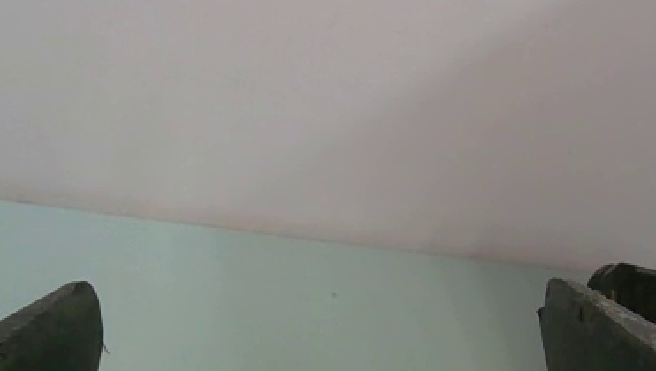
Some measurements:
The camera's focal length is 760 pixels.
Relative to the camera, the point at (632, 348) sits at a depth of 11 cm.
Measured from the camera, the point at (287, 50) is 73 cm away.
The camera sees the point at (144, 306) at a depth of 71 cm.
The real-world distance between the point at (531, 204) and the point at (632, 348) is approximately 82 cm.
